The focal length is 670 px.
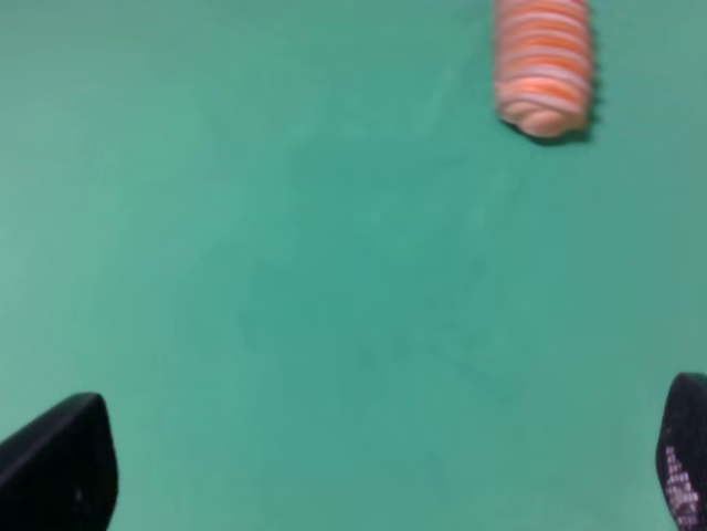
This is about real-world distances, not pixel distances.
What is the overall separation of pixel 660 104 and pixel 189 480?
14.76 inches

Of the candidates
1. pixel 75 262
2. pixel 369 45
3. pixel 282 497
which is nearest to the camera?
pixel 282 497

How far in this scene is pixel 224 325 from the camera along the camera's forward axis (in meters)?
0.381

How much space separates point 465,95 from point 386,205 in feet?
0.349

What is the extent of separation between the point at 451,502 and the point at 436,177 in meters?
0.198

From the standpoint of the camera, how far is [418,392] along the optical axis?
1.170 feet

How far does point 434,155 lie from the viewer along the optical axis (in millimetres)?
438

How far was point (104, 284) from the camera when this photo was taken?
0.397 metres

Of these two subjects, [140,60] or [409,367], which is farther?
[140,60]

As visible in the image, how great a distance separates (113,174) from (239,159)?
0.082 meters

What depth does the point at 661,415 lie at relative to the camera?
1.135 ft

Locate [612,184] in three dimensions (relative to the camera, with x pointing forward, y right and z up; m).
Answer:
(0.421, 0.161, 0.048)

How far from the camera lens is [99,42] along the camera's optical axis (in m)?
0.504

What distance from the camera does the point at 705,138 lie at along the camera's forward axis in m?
0.436

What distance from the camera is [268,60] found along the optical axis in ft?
1.601

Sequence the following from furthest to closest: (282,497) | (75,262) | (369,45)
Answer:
(369,45) → (75,262) → (282,497)

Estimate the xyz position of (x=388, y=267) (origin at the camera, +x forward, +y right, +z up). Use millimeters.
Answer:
(396, 21, -3)

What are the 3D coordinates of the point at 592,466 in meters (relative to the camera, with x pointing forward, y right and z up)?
(0.334, 0.118, -0.100)

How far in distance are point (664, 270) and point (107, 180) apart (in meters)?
0.345

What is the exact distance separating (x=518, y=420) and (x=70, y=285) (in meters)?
0.265

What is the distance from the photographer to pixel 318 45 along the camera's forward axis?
493 millimetres

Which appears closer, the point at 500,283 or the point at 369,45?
the point at 500,283
